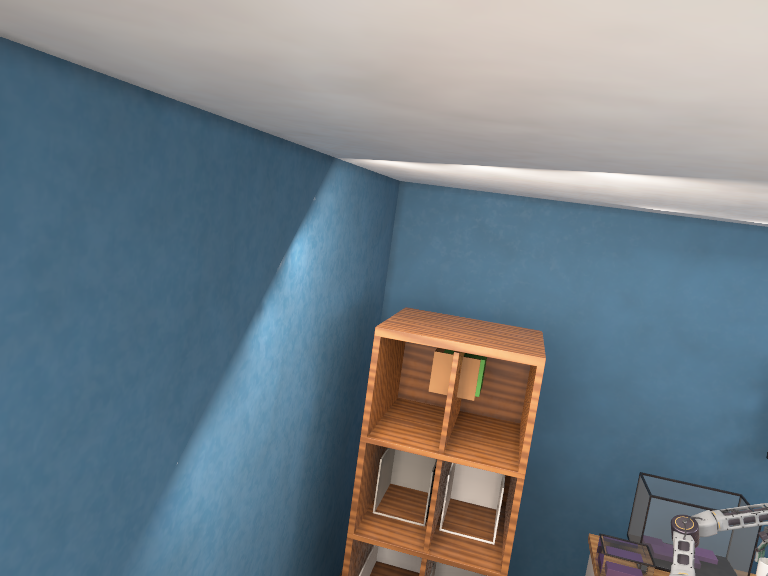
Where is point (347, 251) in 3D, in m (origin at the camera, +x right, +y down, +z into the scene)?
(-0.181, -0.181, 2.871)

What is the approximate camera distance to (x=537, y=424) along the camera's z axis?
144.48 inches

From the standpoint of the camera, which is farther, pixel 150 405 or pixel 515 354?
pixel 515 354

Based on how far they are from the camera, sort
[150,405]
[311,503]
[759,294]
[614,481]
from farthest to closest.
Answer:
[614,481] > [759,294] > [311,503] > [150,405]

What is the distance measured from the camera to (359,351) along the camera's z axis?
11.257 feet

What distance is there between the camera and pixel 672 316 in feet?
11.203

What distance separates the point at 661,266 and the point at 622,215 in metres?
0.375

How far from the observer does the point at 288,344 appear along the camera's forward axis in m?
2.306

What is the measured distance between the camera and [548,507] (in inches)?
145.92

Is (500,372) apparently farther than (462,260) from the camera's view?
No

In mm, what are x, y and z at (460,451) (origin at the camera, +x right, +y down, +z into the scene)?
(341, 730, 2582)

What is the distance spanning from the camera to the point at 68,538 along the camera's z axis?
4.089ft

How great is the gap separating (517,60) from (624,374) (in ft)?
10.636

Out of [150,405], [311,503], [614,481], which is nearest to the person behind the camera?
[150,405]

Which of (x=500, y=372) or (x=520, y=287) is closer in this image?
(x=500, y=372)

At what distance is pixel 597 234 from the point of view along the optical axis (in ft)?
11.381

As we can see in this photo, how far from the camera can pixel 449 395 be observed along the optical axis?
250.5 centimetres

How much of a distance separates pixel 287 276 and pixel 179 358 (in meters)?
0.696

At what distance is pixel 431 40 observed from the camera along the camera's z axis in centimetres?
62.1

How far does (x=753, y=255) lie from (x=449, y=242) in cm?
172.9

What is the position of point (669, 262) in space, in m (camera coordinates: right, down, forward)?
(1.672, -0.149, 3.389)

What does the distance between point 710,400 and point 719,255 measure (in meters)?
0.854

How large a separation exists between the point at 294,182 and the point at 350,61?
137.4 cm
